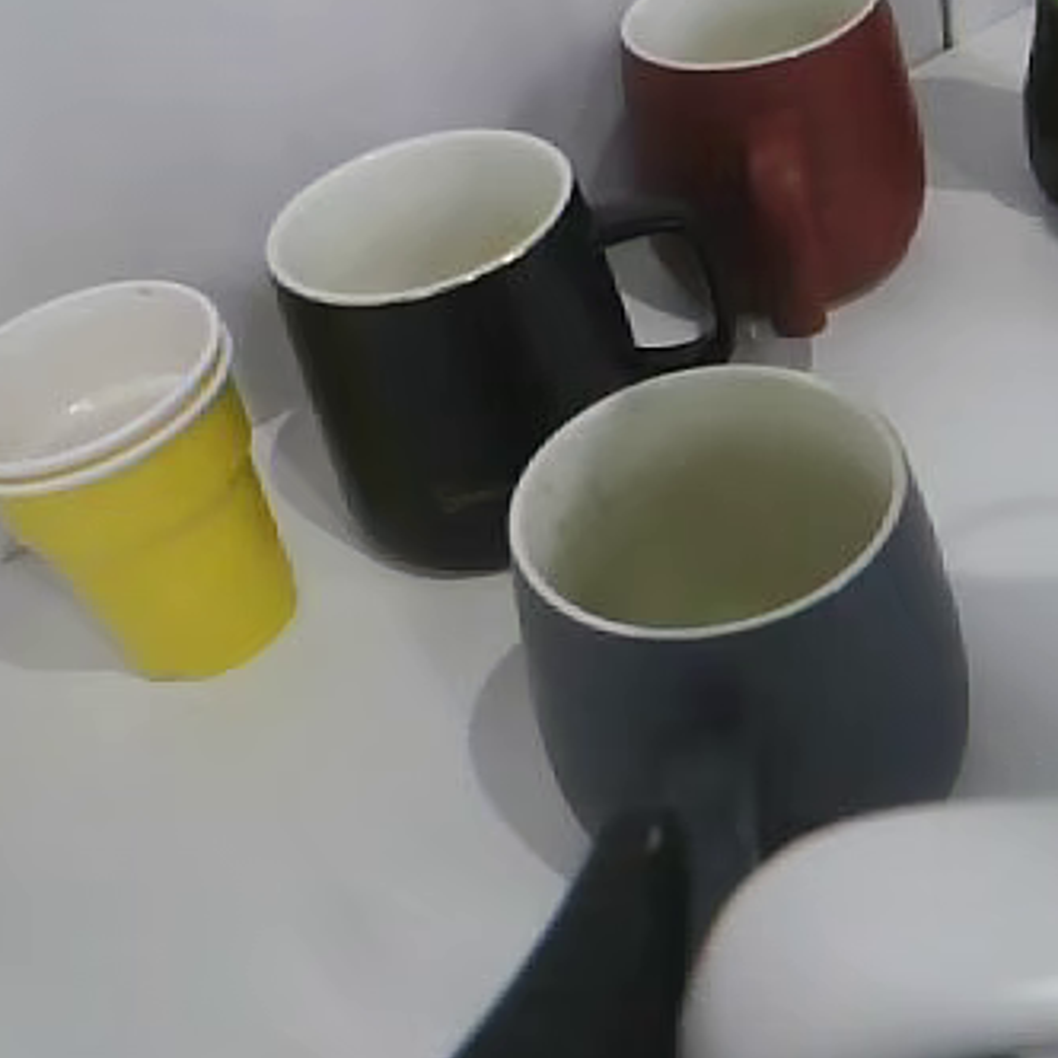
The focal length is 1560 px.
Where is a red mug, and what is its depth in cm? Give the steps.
Location: (782, 122)
Opposite edges: (639, 178), (917, 106)
Apparent size = sqrt((917 - 639)^2 + (178 - 106)^2) = 287 px
Actual size ≈ 8.6 cm
Distance from the camera = focal length * actual size / apparent size = 1560 * 8.6 / 287 = 46.7 cm
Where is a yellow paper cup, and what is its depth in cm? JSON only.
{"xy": [122, 470], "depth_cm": 35.8}
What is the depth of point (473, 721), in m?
0.382
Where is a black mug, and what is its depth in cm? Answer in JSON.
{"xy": [447, 329], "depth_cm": 37.7}
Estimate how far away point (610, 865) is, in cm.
10.7
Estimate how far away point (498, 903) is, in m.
0.339
